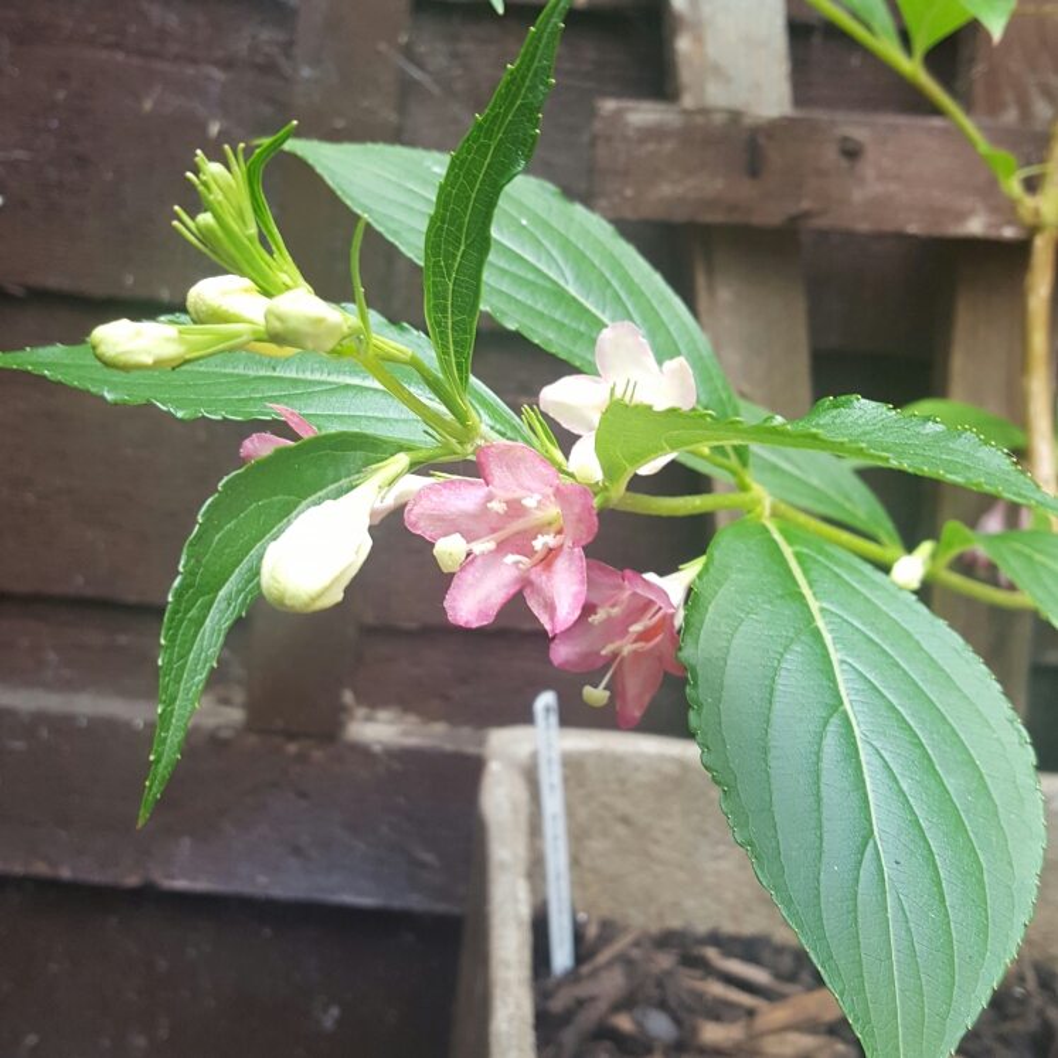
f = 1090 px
The surface at (608, 266) and the flower cluster differ in depth, and the closer of them is the flower cluster.
Between the surface at (775, 809) and the surface at (647, 616), the more distant from the lens is the surface at (647, 616).
Measured from the camera, the surface at (943, 684) is eighteen centimetres away.
